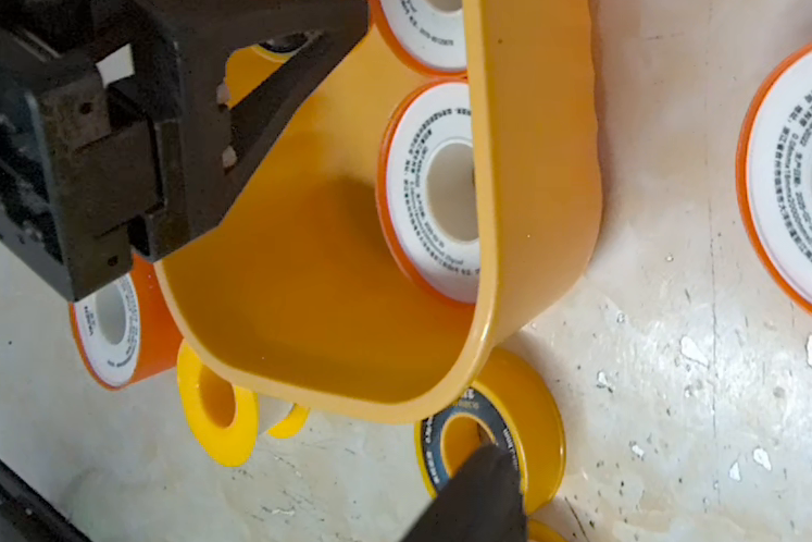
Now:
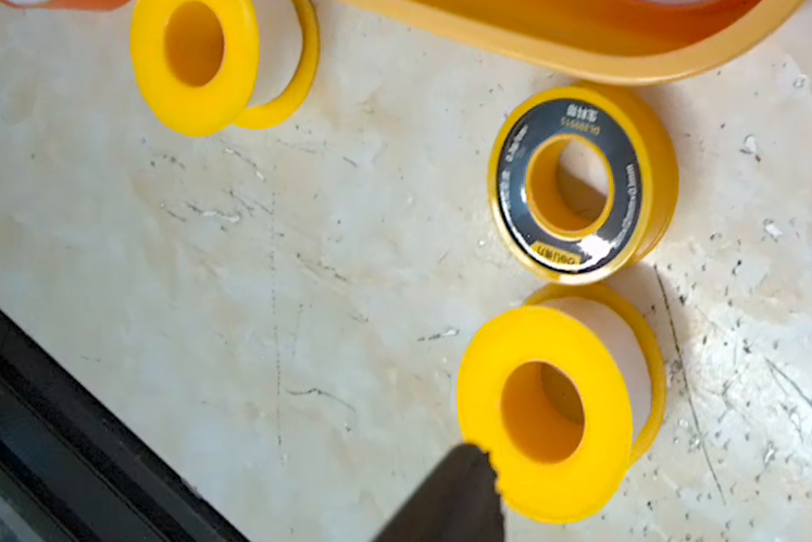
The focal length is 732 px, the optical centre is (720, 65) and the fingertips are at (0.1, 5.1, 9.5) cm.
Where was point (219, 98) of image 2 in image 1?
[240, 433]
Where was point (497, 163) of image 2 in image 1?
[423, 445]
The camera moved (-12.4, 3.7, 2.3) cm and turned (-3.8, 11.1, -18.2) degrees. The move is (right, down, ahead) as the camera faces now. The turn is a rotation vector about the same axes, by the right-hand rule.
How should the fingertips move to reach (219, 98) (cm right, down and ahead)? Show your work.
Match in image 1: (240, 433)
Lens distortion: small
Corrected for the turn = (240, 433) rotated by (3.8, -11.1, 18.2) degrees = (-82, 219)
Disparity in x = -82 - 219 = -301 px
Pixels from centre = -82 - 720 = -802 px
Depth = (focal length · move right - pixels from centre · move ahead) / disparity = (732 · (-12.4) - (-802) · 2.3) / (-301) = (-9076.8 - (-1844.6)) / (-301) = -7232.2 / (-301) = 24.0 cm
Right of the camera = (x - centre x) · depth / focal length = (219 - 720) · 24.0 / 732 = -16.4 cm
Down from the camera = (y - centre y) · depth / focal length = (98 - 65) · 24.0 / 732 = 1.1 cm
Offset = (right, down, depth) - fingertips = (-16.4, 1.1, 24.0) - (0.1, 5.1, 9.5) = (-16.5, -4.0, 14.5) cm
Would the fingertips close on that exact spot? no
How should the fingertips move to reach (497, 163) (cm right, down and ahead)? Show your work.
Match in image 1: (423, 445)
Lens distortion: small
Corrected for the turn = (423, 445) rotated by (3.8, -11.1, 18.2) degrees = (144, 284)
Disparity in x = 144 - 497 = -353 px
Pixels from centre = 144 - 720 = -576 px
Depth = (focal length · move right - pixels from centre · move ahead) / disparity = (732 · (-12.4) - (-576) · 2.3) / (-353) = (-9076.8 - (-1324.8)) / (-353) = -7752 / (-353) = 22.0 cm
Right of the camera ≈ -6.7 cm
Down from the camera ≈ 2.7 cm
Offset = (right, down, depth) - fingertips = (-6.7, 2.7, 22.0) - (0.1, 5.1, 9.5) = (-6.8, -2.4, 12.5) cm
Would the fingertips close on that exact spot? no
